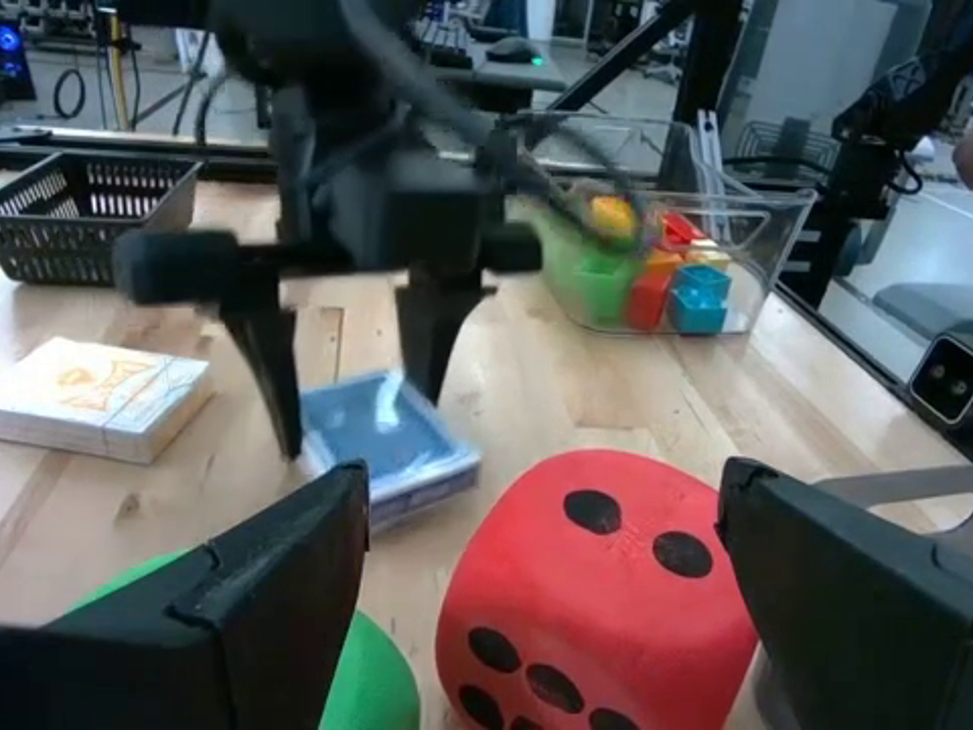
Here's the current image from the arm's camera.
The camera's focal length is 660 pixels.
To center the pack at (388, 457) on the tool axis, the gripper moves 5.5 cm to the left and 7.6 cm down.
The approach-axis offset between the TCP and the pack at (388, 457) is 15.7 cm.
